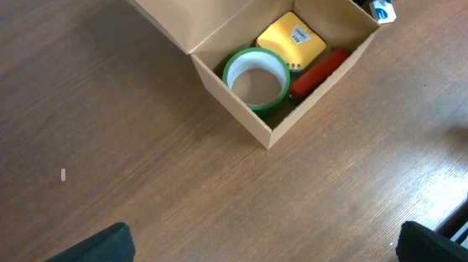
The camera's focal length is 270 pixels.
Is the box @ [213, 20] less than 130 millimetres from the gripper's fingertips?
nope
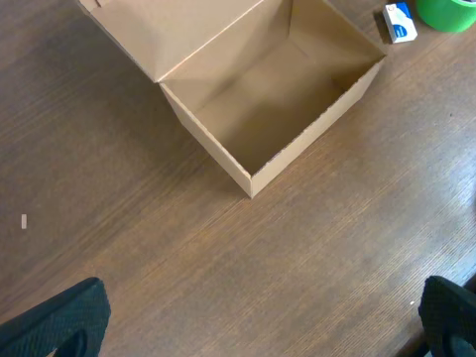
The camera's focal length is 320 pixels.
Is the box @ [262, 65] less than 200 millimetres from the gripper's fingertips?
nope
